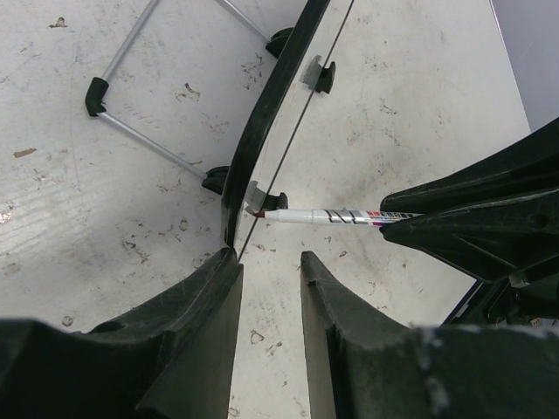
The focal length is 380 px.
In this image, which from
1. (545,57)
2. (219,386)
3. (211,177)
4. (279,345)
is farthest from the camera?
(545,57)

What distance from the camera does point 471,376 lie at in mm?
31

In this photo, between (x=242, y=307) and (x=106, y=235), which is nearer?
(x=106, y=235)

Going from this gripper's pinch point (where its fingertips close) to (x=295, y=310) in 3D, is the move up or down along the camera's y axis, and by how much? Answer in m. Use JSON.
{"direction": "down", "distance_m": 0.072}

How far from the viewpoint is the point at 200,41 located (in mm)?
311

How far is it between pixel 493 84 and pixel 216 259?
63.4cm

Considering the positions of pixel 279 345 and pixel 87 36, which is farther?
pixel 279 345

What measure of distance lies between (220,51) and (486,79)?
0.46 m

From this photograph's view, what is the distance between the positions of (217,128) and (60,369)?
288mm

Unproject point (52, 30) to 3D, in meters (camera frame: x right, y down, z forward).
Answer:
(-0.150, -0.119, 0.250)

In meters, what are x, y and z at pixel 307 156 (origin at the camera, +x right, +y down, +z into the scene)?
(0.028, -0.051, 0.366)

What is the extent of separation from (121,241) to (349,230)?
0.22 meters

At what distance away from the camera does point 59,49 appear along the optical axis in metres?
0.25

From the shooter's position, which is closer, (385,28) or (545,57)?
(385,28)

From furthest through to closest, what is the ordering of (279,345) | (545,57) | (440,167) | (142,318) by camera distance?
(545,57) → (440,167) → (279,345) → (142,318)

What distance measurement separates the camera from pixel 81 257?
0.807 ft

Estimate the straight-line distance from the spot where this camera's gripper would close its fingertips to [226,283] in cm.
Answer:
3.4

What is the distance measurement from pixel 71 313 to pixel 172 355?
0.700 feet

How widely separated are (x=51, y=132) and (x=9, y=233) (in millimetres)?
69

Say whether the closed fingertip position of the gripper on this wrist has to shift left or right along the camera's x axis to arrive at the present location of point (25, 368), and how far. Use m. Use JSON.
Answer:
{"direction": "left", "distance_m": 0.018}

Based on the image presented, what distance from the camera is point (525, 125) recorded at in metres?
0.65

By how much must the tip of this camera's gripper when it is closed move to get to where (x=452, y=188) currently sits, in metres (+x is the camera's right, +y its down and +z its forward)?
(0.106, -0.031, 0.072)

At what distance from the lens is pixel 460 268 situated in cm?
23.4

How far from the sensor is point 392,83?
451mm

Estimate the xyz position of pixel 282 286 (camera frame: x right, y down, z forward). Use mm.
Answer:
(3, 68, 334)

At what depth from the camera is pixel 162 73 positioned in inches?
11.43

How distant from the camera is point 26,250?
0.23m
